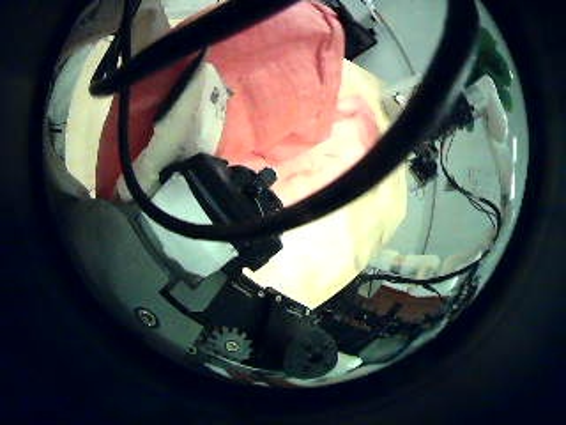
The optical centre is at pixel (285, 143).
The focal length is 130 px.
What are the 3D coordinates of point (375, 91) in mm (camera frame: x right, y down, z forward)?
(398, -229, 492)

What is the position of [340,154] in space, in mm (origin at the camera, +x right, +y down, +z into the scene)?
(131, 27, 301)

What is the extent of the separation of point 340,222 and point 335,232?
28mm

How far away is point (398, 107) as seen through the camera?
453mm

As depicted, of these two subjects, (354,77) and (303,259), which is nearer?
(303,259)

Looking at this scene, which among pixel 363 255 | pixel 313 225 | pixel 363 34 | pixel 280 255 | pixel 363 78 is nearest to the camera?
pixel 280 255

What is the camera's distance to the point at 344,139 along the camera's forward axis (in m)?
0.32

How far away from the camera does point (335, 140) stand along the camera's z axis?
0.30 metres

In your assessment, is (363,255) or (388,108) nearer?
(363,255)

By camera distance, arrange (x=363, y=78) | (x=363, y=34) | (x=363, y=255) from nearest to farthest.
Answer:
1. (x=363, y=255)
2. (x=363, y=78)
3. (x=363, y=34)

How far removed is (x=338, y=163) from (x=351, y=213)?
0.15 meters

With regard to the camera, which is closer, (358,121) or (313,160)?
(313,160)

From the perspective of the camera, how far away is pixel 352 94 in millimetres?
381

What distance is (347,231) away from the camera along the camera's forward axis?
0.29 metres

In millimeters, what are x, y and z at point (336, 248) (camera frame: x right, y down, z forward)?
(128, 260, 262)

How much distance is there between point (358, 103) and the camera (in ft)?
1.27

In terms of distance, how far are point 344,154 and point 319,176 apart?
0.367 ft

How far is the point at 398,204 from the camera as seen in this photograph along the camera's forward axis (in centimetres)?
47.8

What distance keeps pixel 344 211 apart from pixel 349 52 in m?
1.44

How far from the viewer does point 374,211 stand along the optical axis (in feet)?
1.17

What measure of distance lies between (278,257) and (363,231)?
0.925ft

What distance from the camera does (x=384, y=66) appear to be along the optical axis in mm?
922

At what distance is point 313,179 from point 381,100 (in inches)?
21.12
